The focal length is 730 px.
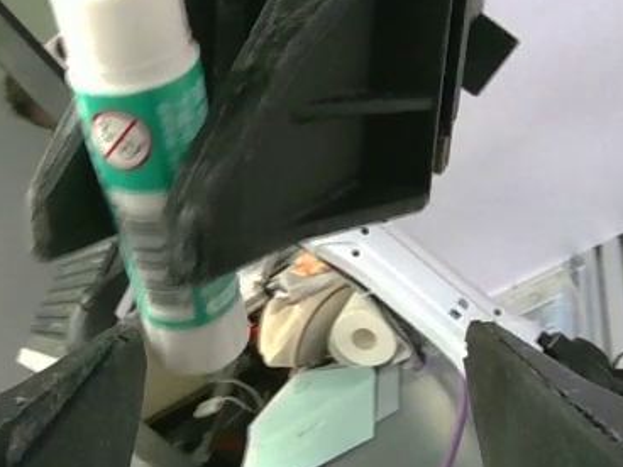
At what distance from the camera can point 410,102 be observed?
0.159 m

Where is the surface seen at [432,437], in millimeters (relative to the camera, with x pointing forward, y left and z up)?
(819, -135, -229)

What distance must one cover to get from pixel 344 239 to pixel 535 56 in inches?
12.96

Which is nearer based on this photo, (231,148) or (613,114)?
(231,148)

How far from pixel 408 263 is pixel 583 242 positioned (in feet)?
1.280

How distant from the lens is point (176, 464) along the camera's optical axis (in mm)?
2583

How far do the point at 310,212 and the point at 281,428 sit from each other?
0.961 meters

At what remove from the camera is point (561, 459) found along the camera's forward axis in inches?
3.68

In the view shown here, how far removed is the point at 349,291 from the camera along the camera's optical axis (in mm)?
1022

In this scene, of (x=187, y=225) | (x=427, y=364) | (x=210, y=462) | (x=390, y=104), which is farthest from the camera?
(x=210, y=462)

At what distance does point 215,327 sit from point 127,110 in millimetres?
47

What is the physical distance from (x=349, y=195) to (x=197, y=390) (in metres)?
3.215

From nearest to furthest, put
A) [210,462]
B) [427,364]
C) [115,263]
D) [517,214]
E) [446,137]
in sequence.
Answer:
[446,137] < [115,263] < [517,214] < [427,364] < [210,462]

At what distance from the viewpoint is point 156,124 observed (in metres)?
0.109

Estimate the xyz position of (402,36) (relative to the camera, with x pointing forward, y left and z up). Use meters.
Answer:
(0.162, -0.020, 0.043)

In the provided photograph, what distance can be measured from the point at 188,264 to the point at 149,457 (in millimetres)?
2616

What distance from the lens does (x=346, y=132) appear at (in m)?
0.157

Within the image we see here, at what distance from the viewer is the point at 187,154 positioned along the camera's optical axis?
0.373 ft

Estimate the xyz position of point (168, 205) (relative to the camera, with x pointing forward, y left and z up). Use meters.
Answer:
(0.112, 0.022, 0.004)

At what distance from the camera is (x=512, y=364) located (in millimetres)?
116

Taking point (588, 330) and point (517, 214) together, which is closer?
point (588, 330)

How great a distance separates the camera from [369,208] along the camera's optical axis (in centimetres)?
15.9

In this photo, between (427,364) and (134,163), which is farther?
(427,364)
